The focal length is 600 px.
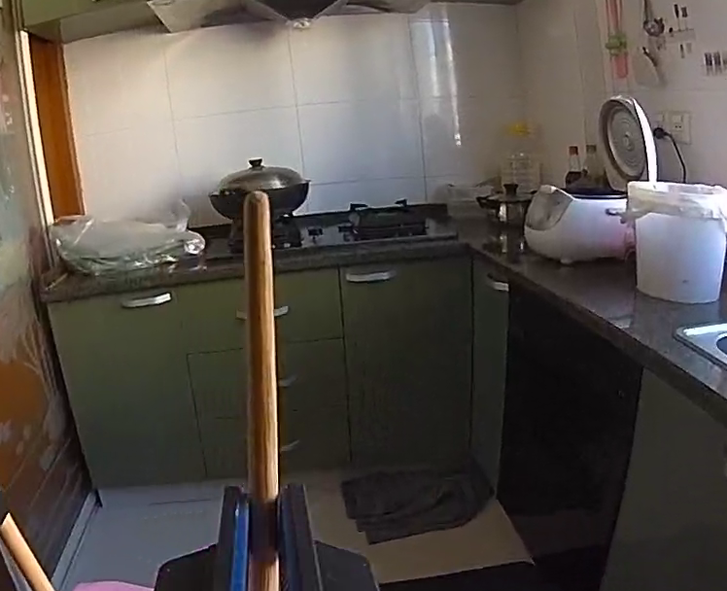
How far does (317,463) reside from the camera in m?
1.864

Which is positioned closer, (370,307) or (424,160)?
(370,307)

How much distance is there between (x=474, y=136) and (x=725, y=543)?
1.808 metres

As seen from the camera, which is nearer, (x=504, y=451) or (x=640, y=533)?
(x=640, y=533)

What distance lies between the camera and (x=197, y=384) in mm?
1725

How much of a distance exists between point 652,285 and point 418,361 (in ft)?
2.759

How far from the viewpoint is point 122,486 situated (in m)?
1.785

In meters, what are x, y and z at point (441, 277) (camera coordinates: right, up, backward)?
(0.230, 0.055, -1.753)

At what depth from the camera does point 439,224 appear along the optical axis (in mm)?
1953

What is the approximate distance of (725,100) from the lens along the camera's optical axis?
4.105ft

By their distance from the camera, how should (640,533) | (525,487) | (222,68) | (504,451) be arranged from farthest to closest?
1. (222,68)
2. (504,451)
3. (525,487)
4. (640,533)

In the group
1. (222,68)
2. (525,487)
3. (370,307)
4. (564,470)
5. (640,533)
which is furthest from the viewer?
(222,68)

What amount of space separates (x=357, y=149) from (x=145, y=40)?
870 mm

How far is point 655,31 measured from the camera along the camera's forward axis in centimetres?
144.7

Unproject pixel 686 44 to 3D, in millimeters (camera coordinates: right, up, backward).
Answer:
(888, 680, -1336)

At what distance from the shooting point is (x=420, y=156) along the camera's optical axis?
7.235 ft

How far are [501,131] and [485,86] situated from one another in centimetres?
18.1

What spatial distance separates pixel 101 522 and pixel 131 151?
1309mm

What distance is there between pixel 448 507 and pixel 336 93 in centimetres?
146.5

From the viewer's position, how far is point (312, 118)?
2.108 meters

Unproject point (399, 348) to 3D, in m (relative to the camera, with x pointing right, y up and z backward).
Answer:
(0.110, -0.157, -1.795)

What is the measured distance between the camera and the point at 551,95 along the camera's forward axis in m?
1.992
